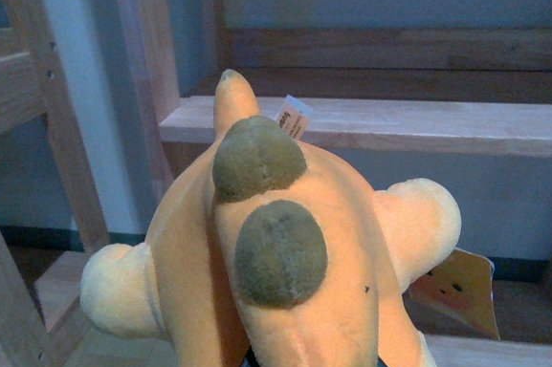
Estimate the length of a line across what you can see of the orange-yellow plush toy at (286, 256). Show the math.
Real size ~ 15.4 cm
Edges: (95, 255), (444, 257)
Size in the image = sqrt((444 - 95)**2 + (257 - 255)**2) = 349 px
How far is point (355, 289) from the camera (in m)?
0.069
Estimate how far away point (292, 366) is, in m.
0.062
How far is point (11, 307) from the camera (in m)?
0.597
